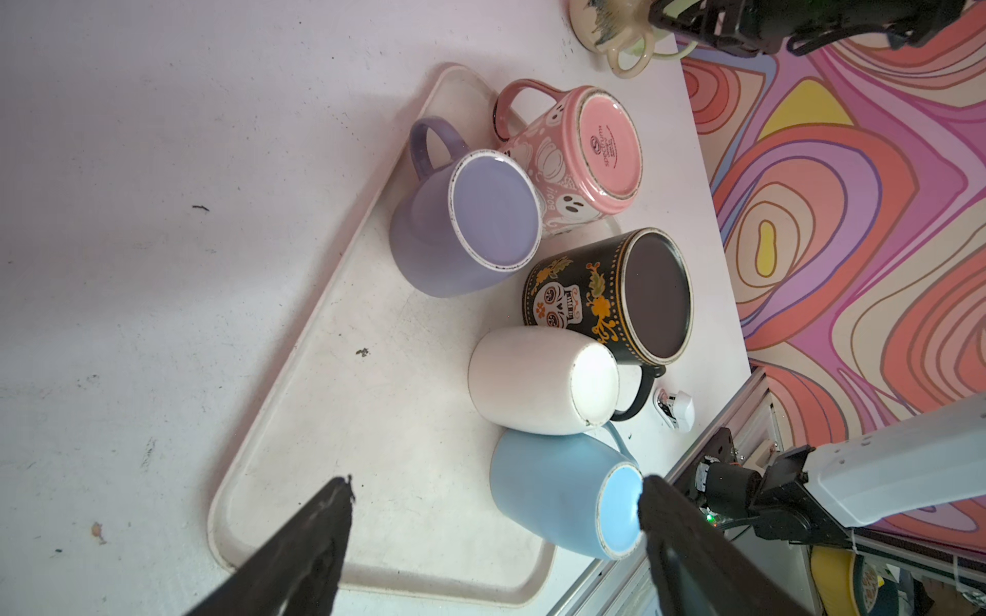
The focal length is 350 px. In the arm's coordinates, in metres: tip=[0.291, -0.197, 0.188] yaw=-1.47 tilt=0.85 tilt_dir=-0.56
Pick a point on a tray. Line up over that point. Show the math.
Tray: pixel (367, 411)
Going straight down, the gripper lands at: (345, 421)
Error right in the picture ≈ 0.015 m
Error up in the picture ≈ 0.006 m
Picture right, in the arm's axes = (cos(yaw), sin(yaw)) = (cos(-1.47), sin(-1.47)) = (0.101, -0.995)
Picture up, in the arm's axes = (-sin(yaw), cos(yaw)) = (0.995, 0.101)
Move = error right × picture right + error up × picture up = 0.015 × (0.101, -0.995) + 0.006 × (0.995, 0.101) = (0.007, -0.014) m
New position = tip + move = (0.291, -0.197) + (0.007, -0.014) = (0.298, -0.211) m
Length of the move = √(0.007² + (-0.014)²) = 0.016 m
Lined up before the move (within 0.02 m)? 0.016 < 0.02, so yes
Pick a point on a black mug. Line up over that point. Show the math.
Black mug: pixel (611, 289)
Going straight down, the gripper lands at: (345, 421)
Error right in the picture ≈ 0.152 m
Error up in the picture ≈ 0.085 m
Picture right, in the arm's axes = (cos(yaw), sin(yaw)) = (cos(-1.47), sin(-1.47)) = (0.101, -0.995)
Picture up, in the arm's axes = (-sin(yaw), cos(yaw)) = (0.995, 0.101)
Move = error right × picture right + error up × picture up = 0.152 × (0.101, -0.995) + 0.085 × (0.995, 0.101) = (0.100, -0.143) m
New position = tip + move = (0.291, -0.197) + (0.100, -0.143) = (0.391, -0.340) m
Length of the move = √(0.100² + (-0.143)²) = 0.174 m
Lined up before the move (within 0.02 m)? 0.174 ≥ 0.02, so no
